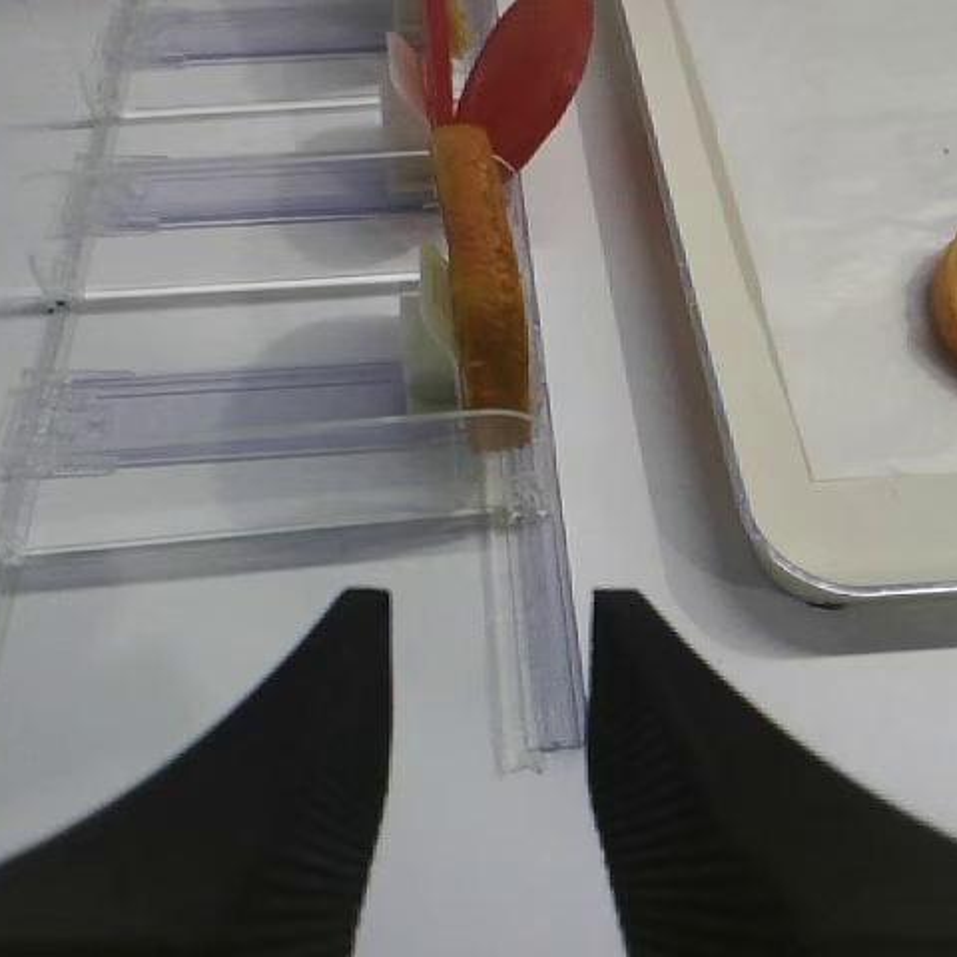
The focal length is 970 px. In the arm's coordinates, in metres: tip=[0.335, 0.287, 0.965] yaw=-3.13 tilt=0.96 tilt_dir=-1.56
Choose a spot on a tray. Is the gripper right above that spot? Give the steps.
Tray: at (892, 533)
Spot straight below the gripper: (483, 883)
Offset right in the image ≈ 0.130 m
Offset up in the image ≈ 0.100 m
Image right, in the arm's axes = (cos(yaw), sin(yaw)) = (cos(-3.13), sin(-3.13)) = (-1.000, -0.012)
Image up, in the arm's axes = (-sin(yaw), cos(yaw)) = (0.012, -1.000)
Move = offset right × image right + offset up × image up = 0.130 × (-1.000, -0.012) + 0.100 × (0.012, -1.000) = (-0.129, -0.102) m
New position = tip + move = (0.335, 0.287) + (-0.129, -0.102) = (0.206, 0.185) m
Length of the move = √((-0.129)² + (-0.102)²) = 0.164 m
Lined up (within 0.02 m)? 0.164 ≥ 0.02, so no
